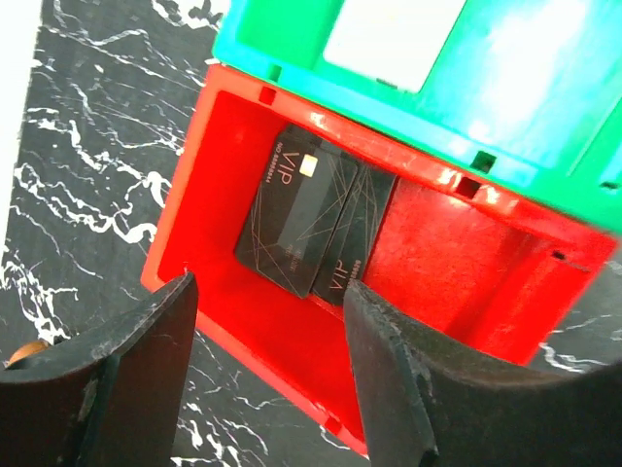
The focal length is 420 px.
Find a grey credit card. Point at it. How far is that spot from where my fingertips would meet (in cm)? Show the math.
Where the fingertips would meet: pixel (267, 287), depth ≈ 14.9 cm
Grey credit card: pixel (308, 175), depth ≈ 24.2 cm
Forward = object depth - fingertip depth = 24.2 - 14.9 = 9.3 cm
Right of the fingertips ≈ 2.2 cm
Down from the fingertips ≈ -5.3 cm
Straight-line distance = √(forward² + right² + down²) = √(9.3² + 2.2² + (-5.3)²) = 10.9 cm
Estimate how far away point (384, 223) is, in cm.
23.4
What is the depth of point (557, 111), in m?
0.190
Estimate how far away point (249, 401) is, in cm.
29.9
